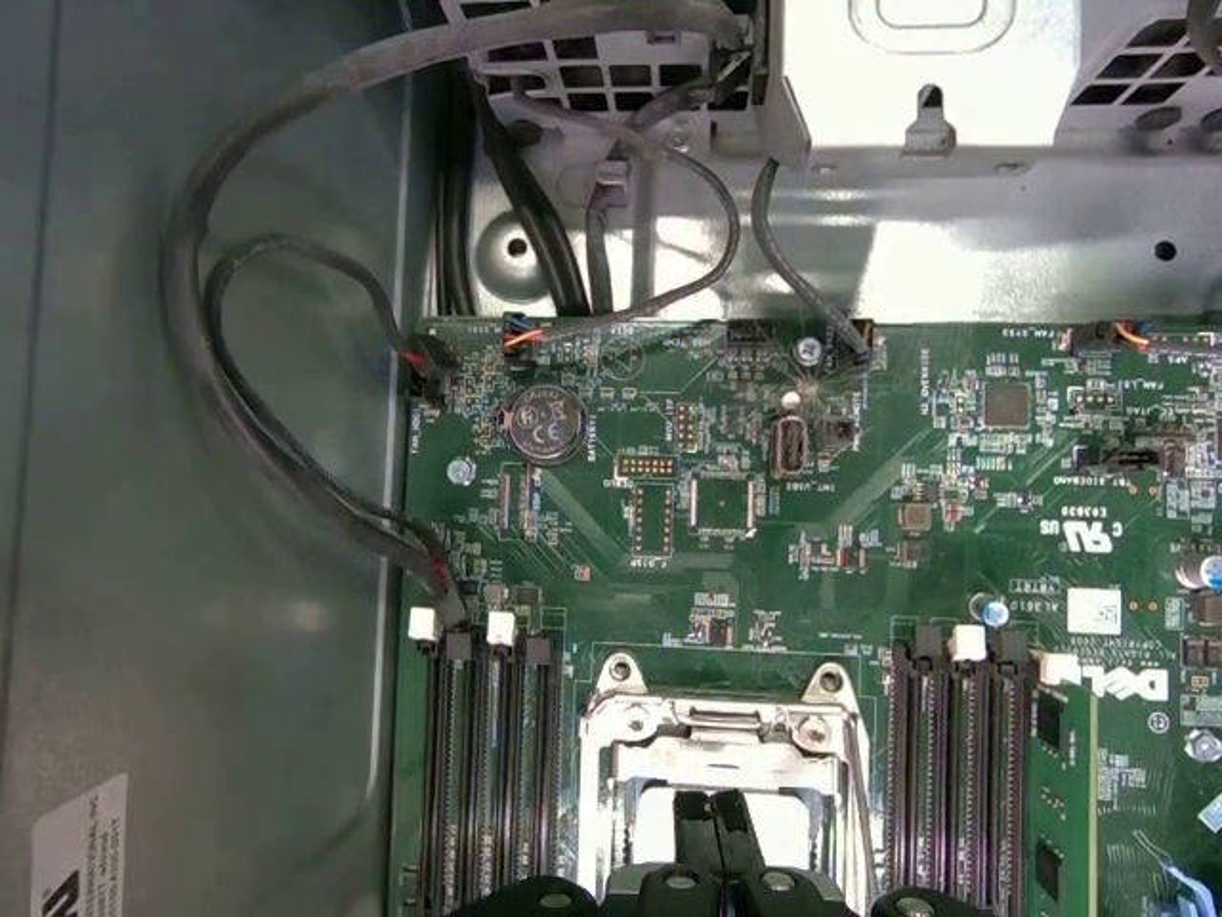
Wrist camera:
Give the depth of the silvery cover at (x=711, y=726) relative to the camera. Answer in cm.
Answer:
19.8 centimetres
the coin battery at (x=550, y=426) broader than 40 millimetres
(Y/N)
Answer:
N
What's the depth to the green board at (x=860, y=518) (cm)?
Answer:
20.1 centimetres
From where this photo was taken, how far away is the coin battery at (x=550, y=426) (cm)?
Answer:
20.5 centimetres
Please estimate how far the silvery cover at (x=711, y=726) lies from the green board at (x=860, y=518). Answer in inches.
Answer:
2.6 inches
